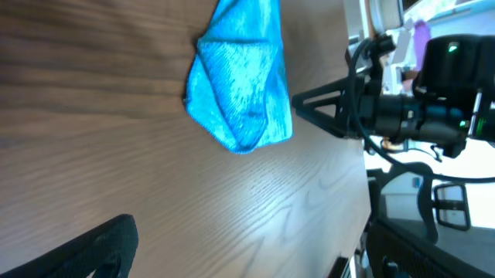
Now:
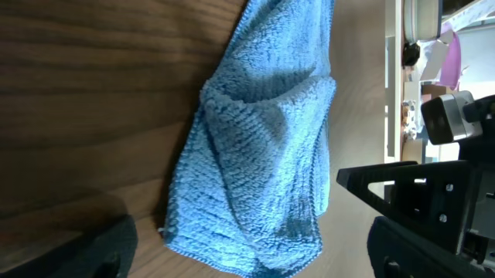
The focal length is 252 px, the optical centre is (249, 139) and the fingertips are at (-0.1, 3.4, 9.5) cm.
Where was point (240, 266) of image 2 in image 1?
[227, 141]
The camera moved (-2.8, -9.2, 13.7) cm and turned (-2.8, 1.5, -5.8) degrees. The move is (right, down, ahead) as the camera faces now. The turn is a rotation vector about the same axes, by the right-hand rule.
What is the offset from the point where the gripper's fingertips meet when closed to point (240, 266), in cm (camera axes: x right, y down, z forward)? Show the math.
In image 1: (227, 141)
Lens distortion: small
Corrected for the turn = (227, 141) rotated by (2.8, -1.5, 5.8) degrees = (221, 126)
Shift in y = 126 - 266 = -140 px
Pixels from centre = 126 - 139 = -13 px
Depth = (focal length * move down - pixels from centre * move ahead) / shift = (252 * (-9.2) - (-13) * 13.7) / (-140) = (-2318.4 - (-178.1)) / (-140) = -2140.3 / (-140) = 15.3 cm
Right of the camera = (x - centre x) * depth / focal length = (240 - 249) * 15.3 / 252 = -0.5 cm
Down from the camera = (y - centre y) * depth / focal length = (266 - 139) * 15.3 / 252 = 7.7 cm
From the fingertips = (right, down, depth) - fingertips = (-0.5, 7.7, 15.3) - (-0.1, 3.4, 9.5) = (-0.4, 4.3, 5.8) cm
Between the fingers? no
